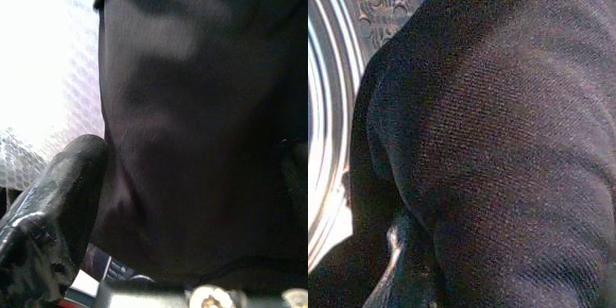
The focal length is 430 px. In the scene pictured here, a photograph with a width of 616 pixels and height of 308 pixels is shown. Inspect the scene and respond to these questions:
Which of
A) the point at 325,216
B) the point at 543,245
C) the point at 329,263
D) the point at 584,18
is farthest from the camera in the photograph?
the point at 325,216

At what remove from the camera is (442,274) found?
0.062m

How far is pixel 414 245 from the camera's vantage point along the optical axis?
0.068 meters

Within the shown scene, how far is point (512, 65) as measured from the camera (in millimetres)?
71

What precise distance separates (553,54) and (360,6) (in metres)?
0.455

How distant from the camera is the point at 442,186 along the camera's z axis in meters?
0.064

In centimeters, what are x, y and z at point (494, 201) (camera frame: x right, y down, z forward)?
(0.4, 0.7, 6.0)

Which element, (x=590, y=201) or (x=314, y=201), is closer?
(x=590, y=201)

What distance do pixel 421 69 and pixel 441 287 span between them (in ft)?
0.118

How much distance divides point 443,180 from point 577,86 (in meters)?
0.029

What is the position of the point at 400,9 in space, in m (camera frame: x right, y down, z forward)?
(-0.064, -0.150, 0.464)

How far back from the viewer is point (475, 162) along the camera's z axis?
6.3cm

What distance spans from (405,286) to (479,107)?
29 millimetres

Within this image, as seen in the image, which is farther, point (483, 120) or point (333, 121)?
point (333, 121)

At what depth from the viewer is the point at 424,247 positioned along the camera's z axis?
67 millimetres

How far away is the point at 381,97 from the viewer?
83mm

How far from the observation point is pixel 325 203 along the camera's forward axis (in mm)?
521

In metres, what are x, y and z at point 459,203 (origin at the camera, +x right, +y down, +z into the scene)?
(0.000, 0.007, 0.062)

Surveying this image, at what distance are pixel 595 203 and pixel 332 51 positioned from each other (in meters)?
0.498

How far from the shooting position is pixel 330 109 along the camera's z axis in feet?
1.724

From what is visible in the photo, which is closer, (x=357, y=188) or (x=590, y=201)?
(x=590, y=201)

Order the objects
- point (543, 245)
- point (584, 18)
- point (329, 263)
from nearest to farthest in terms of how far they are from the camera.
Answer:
point (543, 245), point (584, 18), point (329, 263)

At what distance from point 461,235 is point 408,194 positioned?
13 millimetres
